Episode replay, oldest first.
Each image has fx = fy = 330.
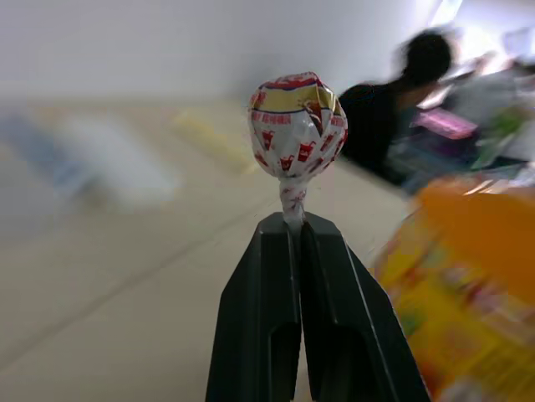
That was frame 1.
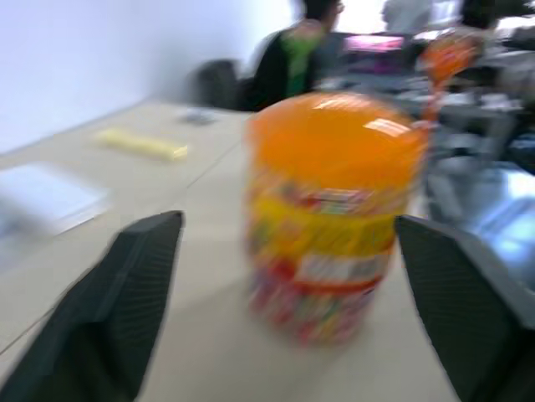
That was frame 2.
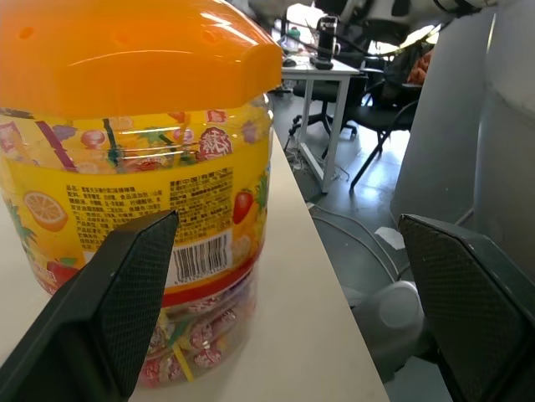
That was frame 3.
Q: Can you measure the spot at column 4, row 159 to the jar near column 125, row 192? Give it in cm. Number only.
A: 4.2
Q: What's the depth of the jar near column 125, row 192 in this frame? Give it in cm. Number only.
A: 10.6
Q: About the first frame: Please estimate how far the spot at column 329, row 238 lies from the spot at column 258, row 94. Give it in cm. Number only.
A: 4.6
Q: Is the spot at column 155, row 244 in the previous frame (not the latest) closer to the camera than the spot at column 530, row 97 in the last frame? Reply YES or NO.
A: YES
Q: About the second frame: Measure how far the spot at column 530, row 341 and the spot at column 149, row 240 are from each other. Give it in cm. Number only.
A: 7.6
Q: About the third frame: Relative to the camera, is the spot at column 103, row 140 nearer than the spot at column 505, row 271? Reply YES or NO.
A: NO
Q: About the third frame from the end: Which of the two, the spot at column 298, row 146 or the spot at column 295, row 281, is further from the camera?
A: spot at column 298, row 146
